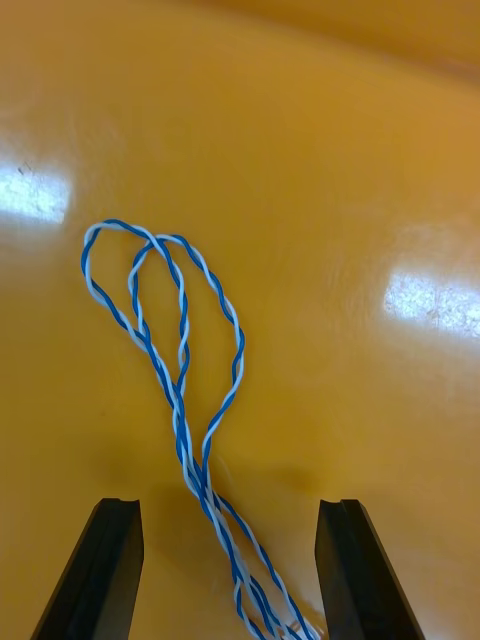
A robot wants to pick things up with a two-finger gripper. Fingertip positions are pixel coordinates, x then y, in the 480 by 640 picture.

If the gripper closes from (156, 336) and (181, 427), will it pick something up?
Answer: No

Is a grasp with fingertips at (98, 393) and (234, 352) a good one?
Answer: Yes

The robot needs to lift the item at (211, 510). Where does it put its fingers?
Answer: [[123, 394], [215, 370]]

